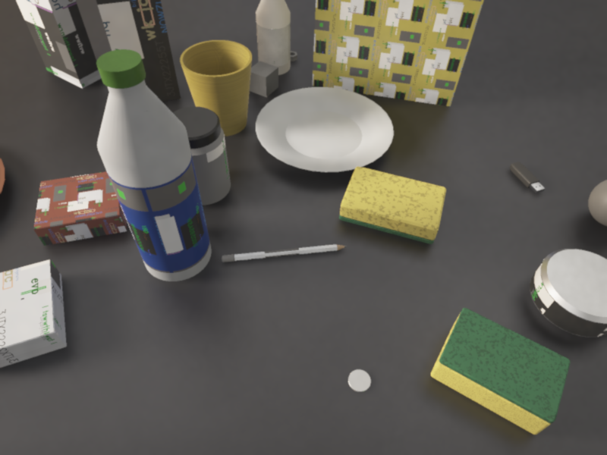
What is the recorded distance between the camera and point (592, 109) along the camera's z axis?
0.677 metres

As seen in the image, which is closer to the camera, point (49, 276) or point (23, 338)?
point (23, 338)

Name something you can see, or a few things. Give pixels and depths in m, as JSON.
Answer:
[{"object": "plate", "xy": [324, 129], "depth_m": 0.624}, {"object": "pencil", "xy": [281, 252], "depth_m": 0.480}]

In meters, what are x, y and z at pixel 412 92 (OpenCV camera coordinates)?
(0.160, -0.199, 0.669)

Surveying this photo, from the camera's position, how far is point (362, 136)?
0.616 m

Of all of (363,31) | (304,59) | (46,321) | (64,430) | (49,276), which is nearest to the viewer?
(64,430)

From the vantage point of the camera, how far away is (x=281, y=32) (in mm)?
669

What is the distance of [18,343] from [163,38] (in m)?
0.410

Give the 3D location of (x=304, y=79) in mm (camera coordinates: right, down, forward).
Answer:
(2, -232, 712)

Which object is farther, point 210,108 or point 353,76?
point 353,76

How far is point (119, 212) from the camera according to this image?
0.483 meters

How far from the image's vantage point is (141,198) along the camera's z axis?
1.212 ft

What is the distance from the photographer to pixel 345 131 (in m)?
0.622

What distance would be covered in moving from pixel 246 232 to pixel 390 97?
331mm

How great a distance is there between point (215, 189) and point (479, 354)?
0.317 m

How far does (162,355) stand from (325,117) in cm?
39.0

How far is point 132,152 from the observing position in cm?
34.0

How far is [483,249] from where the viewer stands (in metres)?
0.498
